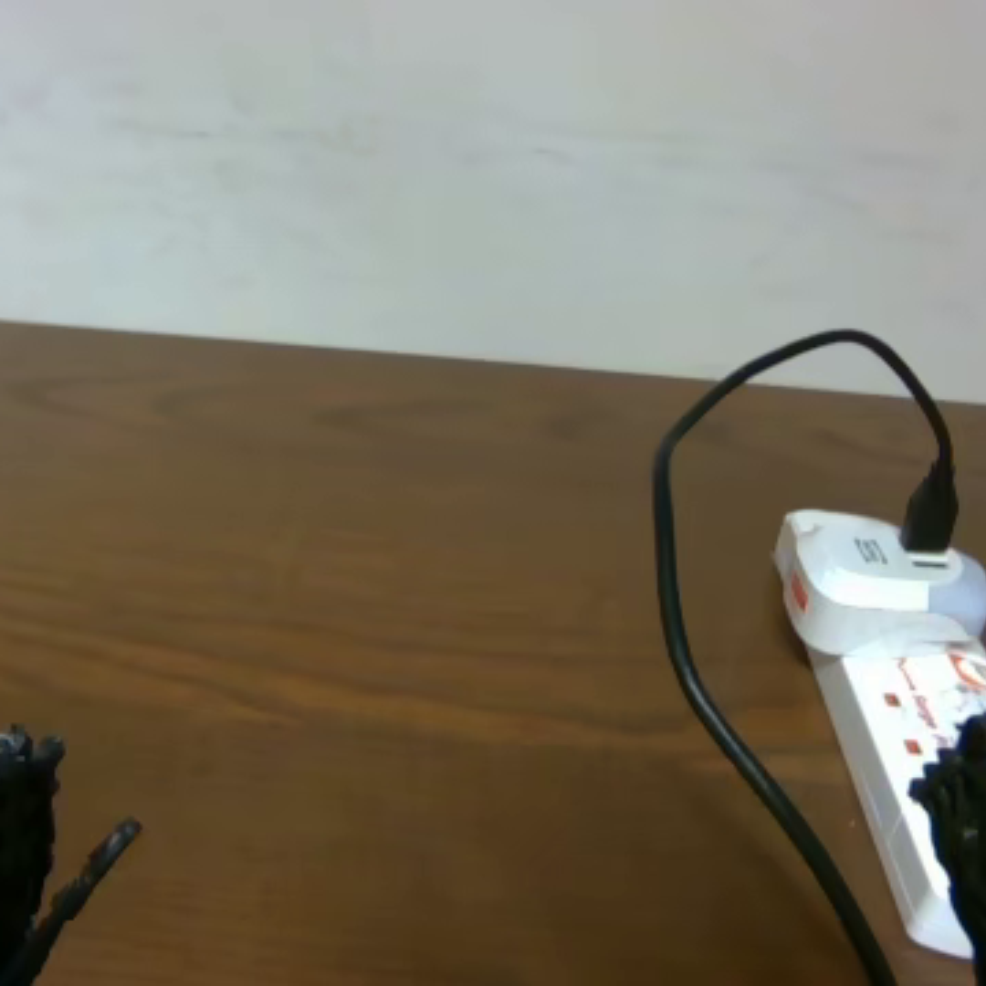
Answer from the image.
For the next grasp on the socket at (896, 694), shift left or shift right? right
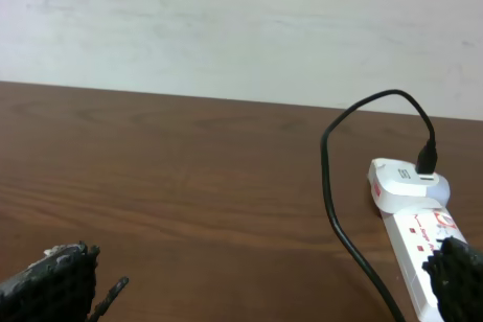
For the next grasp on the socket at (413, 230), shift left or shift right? right
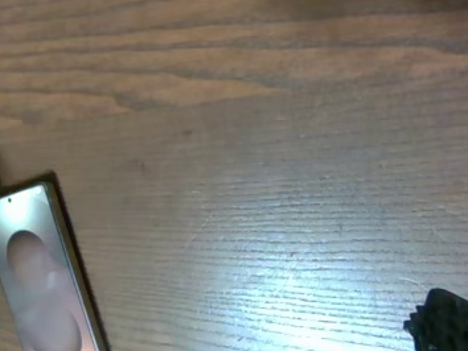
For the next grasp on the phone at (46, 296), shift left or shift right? left
